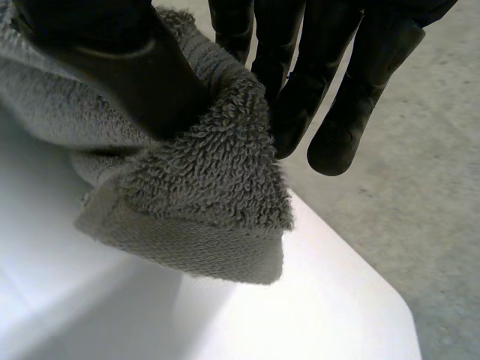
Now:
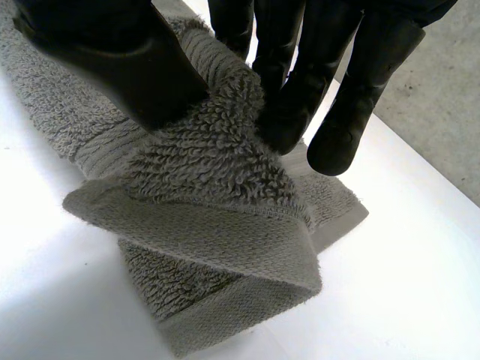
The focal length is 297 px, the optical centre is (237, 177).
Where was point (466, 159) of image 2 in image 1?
[328, 197]
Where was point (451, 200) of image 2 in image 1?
[315, 233]
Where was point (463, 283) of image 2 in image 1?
[307, 310]
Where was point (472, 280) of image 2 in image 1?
[316, 305]
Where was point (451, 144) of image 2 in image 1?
[317, 184]
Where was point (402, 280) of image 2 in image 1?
[248, 317]
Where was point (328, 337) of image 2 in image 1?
out of view
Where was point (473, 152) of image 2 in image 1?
[332, 191]
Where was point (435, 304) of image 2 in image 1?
[275, 334]
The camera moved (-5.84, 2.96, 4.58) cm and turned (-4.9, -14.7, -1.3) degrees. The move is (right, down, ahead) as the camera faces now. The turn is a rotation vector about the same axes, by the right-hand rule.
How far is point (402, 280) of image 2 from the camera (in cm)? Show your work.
Match in image 1: (248, 317)
Lens distortion: small
With the camera's turn undone = (248, 317) rotated by (4.9, 14.7, 1.3) degrees = (322, 293)
Parallax in x = 322 − 402 = -80 px
Pixels from centre = 322 − 237 = 85 px
Depth = (focal length × move right − pixels from centre × move ahead) / parallax = (297 × (-5.84) − 85 × 4.58) / (-80) = (-1734.48 − 389.3) / (-80) = -2123.78 / (-80) = 26.5 cm
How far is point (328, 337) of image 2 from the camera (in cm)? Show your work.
Match in image 1: out of view, so can't triangulate
Estimated depth ≈ 18.5 cm
